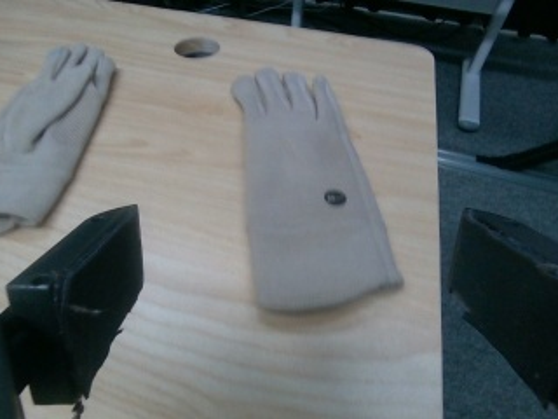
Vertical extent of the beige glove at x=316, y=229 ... 0.8 inches
